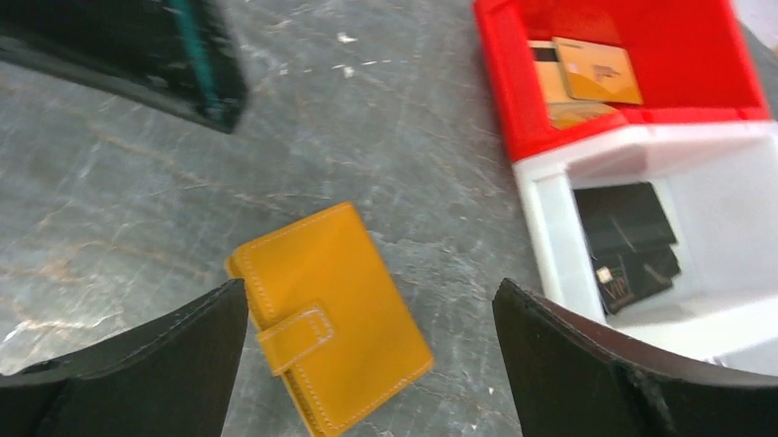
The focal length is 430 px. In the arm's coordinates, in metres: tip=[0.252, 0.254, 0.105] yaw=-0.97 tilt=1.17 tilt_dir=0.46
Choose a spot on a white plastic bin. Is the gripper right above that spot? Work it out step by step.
White plastic bin: pixel (717, 167)
Where the gripper would land: (325, 306)
Offset right in the image ≈ 0.281 m
Offset up in the image ≈ 0.107 m
Image right, in the arm's axes = (cos(yaw), sin(yaw)) = (cos(-0.97), sin(-0.97)) = (0.565, -0.825)
Image up, in the arm's axes = (-sin(yaw), cos(yaw)) = (0.825, 0.565)
Move = offset right * image right + offset up * image up = 0.281 * (0.565, -0.825) + 0.107 * (0.825, 0.565) = (0.247, -0.171) m
Target = tip + move = (0.252, 0.254) + (0.247, -0.171) = (0.499, 0.083) m
Distance to move = sqrt(0.247^2 + (-0.171)^2) = 0.300 m
Lined up (within 0.02 m)? 0.300 >= 0.02, so no
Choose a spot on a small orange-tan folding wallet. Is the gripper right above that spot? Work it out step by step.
Small orange-tan folding wallet: pixel (343, 345)
Where the gripper would land: (325, 306)
Offset right in the image ≈ 0.010 m
Offset up in the image ≈ -0.019 m
Image right, in the arm's axes = (cos(yaw), sin(yaw)) = (cos(-0.97), sin(-0.97)) = (0.565, -0.825)
Image up, in the arm's axes = (-sin(yaw), cos(yaw)) = (0.825, 0.565)
Move = offset right * image right + offset up * image up = 0.010 * (0.565, -0.825) + (-0.019) * (0.825, 0.565) = (-0.010, -0.019) m
Target = tip + move = (0.252, 0.254) + (-0.010, -0.019) = (0.242, 0.235) m
Distance to move = sqrt((-0.010)^2 + (-0.019)^2) = 0.021 m
Lined up (within 0.02 m)? 0.021 >= 0.02, so no
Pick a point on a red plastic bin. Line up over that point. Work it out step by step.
Red plastic bin: pixel (678, 35)
Where the gripper would land: (325, 306)
Offset right in the image ≈ 0.265 m
Offset up in the image ≈ 0.215 m
Image right, in the arm's axes = (cos(yaw), sin(yaw)) = (cos(-0.97), sin(-0.97)) = (0.565, -0.825)
Image up, in the arm's axes = (-sin(yaw), cos(yaw)) = (0.825, 0.565)
Move = offset right * image right + offset up * image up = 0.265 * (0.565, -0.825) + 0.215 * (0.825, 0.565) = (0.327, -0.097) m
Target = tip + move = (0.252, 0.254) + (0.327, -0.097) = (0.579, 0.157) m
Distance to move = sqrt(0.327^2 + (-0.097)^2) = 0.341 m
Lined up already (within 0.02 m)? 0.341 >= 0.02, so no
